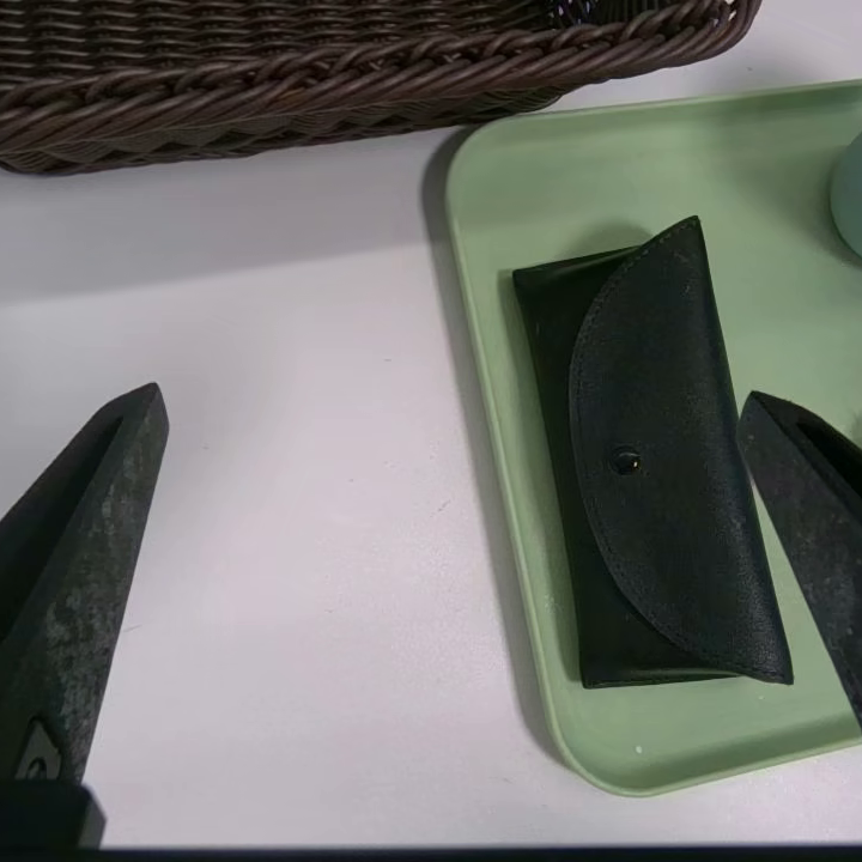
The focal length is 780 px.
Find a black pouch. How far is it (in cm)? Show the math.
Pixel: (675, 606)
Edge pixels: (600, 255), (688, 680)
Apparent size = sqrt((688 - 600)**2 + (680 - 255)**2) = 434 px
Real size ~ 16.1 cm
Depth = focal length * real size / apparent size = 780 * 16.1 / 434 = 28.9 cm
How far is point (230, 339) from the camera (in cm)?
30.1
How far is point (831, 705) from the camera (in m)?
0.303
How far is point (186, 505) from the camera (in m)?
0.290
